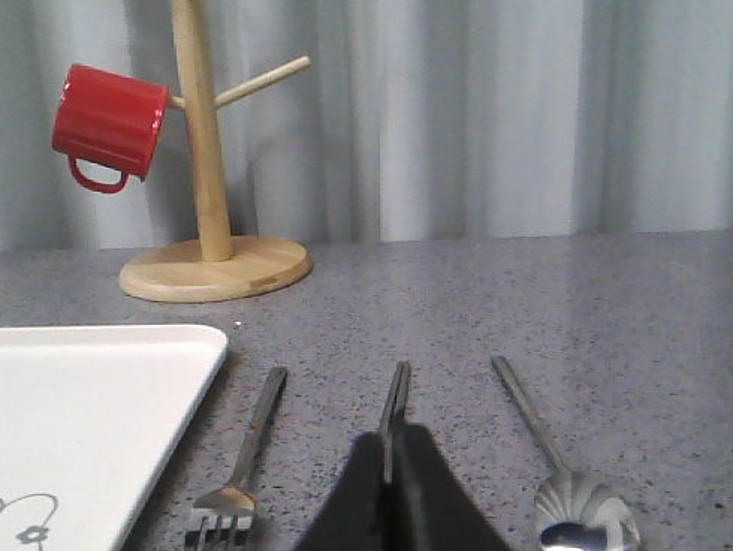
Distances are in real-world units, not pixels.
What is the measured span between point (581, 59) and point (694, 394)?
35.0 cm

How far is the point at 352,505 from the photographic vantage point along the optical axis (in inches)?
3.48

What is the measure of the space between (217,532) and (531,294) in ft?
1.035

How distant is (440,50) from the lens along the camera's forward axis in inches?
24.63

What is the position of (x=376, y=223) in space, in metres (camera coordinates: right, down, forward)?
(0.009, -0.048, 0.684)

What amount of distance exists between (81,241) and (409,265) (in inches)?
12.64

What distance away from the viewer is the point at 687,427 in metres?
0.342

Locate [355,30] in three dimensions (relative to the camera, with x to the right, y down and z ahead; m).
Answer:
(-0.009, -0.208, 0.632)

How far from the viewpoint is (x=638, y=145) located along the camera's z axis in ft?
2.158

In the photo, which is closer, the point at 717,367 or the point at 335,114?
the point at 717,367

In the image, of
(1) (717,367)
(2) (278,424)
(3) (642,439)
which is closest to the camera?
(3) (642,439)

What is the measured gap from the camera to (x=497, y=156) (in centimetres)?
66.0

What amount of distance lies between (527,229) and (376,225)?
0.458 ft

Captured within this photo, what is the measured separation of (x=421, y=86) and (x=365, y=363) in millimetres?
298

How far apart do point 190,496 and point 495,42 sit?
469 mm

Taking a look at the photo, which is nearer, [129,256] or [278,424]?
[278,424]

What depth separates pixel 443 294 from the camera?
1.737ft

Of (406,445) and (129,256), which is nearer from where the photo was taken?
(406,445)

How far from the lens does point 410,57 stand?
0.621 metres

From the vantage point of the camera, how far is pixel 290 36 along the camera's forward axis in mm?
626

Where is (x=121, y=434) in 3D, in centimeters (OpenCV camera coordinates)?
(-11.7, 7.6, 35.5)

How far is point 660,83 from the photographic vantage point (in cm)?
63.8

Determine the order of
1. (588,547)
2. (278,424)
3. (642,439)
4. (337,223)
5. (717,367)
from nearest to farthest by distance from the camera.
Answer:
(588,547) < (642,439) < (278,424) < (717,367) < (337,223)
